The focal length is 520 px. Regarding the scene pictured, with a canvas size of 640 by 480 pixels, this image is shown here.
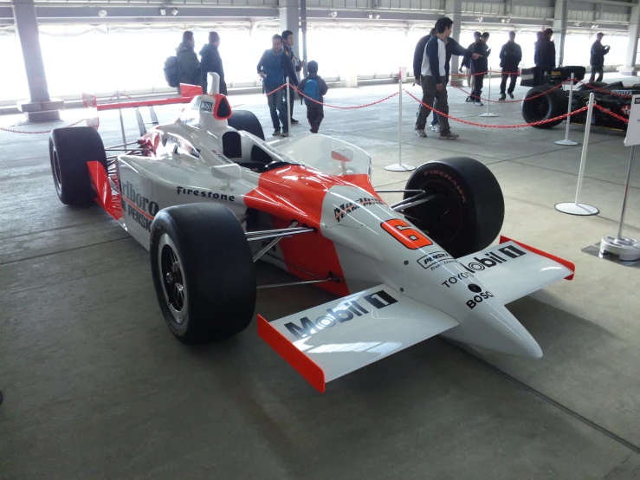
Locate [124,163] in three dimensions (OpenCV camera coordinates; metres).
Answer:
(-1.66, -0.65, 4.43)

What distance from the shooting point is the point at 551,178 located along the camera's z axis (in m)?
6.38

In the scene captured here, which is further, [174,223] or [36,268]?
[36,268]

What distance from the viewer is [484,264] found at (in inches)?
117

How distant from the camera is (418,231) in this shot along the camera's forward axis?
293 cm

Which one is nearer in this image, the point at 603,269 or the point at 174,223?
the point at 174,223

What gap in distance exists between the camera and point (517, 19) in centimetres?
2770

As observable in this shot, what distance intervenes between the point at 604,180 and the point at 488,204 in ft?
11.6

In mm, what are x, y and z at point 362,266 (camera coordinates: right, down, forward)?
(236, 147, 2908)

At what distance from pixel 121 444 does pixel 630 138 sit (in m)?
3.88

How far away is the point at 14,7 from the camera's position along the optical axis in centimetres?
1302

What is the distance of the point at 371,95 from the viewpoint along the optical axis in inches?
718

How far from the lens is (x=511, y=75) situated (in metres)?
15.5

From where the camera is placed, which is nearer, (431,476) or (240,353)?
(431,476)

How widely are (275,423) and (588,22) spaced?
3714 cm

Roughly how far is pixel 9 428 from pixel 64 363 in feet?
1.66

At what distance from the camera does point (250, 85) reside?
22.3 metres

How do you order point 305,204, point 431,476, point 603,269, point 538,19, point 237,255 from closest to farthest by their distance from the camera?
point 431,476, point 237,255, point 305,204, point 603,269, point 538,19

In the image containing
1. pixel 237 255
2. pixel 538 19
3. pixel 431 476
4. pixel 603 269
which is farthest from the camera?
pixel 538 19

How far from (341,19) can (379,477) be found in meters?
21.7

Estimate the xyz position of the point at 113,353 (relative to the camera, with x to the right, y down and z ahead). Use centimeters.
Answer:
(-115, 63, 290)

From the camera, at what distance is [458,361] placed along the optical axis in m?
2.74

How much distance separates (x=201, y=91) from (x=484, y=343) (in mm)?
4199
